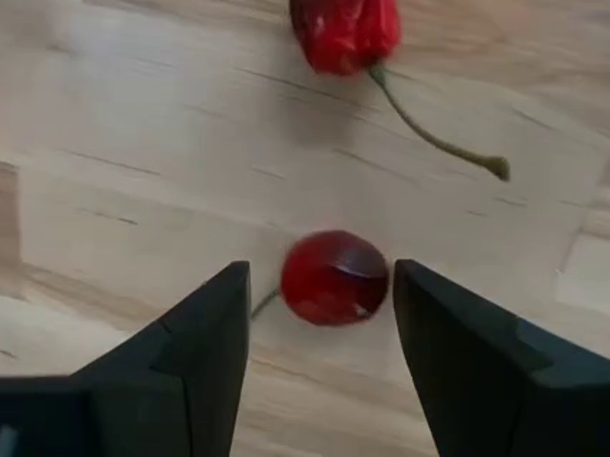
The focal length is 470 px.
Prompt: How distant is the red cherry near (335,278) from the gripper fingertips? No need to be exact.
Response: 9 millimetres

